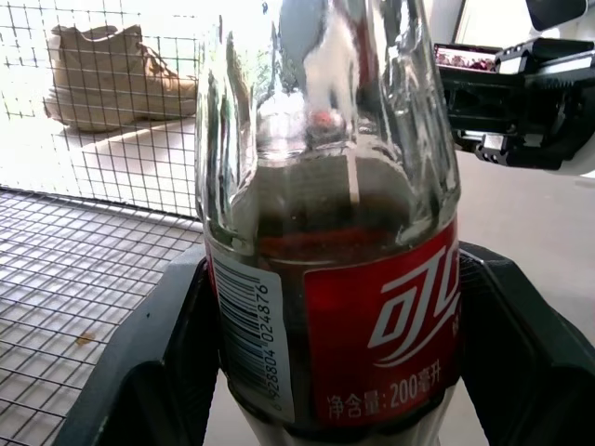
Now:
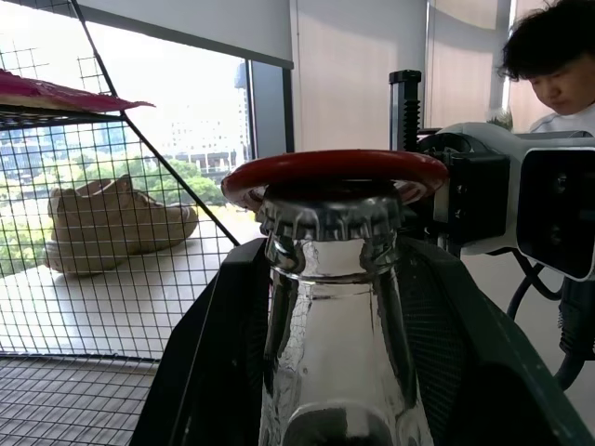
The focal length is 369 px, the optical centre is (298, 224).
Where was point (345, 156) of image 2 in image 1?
moved
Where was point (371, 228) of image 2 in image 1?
moved
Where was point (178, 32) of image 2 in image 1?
out of view
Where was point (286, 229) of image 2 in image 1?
moved
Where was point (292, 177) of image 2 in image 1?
moved
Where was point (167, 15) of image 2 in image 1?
out of view
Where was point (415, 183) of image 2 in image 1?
on the gripper
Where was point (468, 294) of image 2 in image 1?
on the gripper
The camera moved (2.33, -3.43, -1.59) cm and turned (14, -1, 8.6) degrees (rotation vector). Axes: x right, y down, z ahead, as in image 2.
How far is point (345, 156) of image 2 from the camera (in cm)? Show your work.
In image 1: it moved, so can't triangulate
Depth ≈ 6.4 cm
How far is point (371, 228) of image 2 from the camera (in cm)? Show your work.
In image 1: it moved, so can't triangulate
Depth ≈ 6.8 cm
